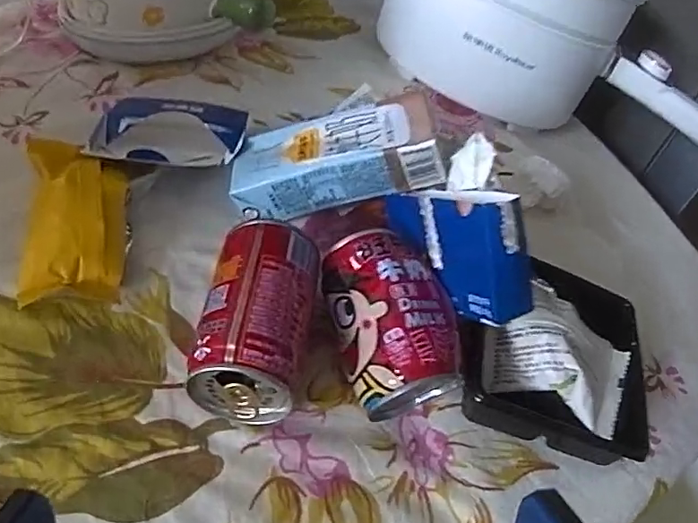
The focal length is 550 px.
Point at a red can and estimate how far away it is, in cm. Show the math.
Pixel: (389, 308)
Edge pixels: (338, 333), (451, 306)
Apparent span = sqrt((451 - 338)^2 + (333 - 306)^2) = 116 px
Physical span: about 5.7 cm
Distance = focal length * physical span / apparent span = 550 * 5.7 / 116 = 27.0 cm
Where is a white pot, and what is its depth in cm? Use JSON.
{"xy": [498, 9], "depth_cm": 35.3}
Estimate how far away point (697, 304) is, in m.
0.378
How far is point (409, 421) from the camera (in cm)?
27.8
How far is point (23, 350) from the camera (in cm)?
25.6
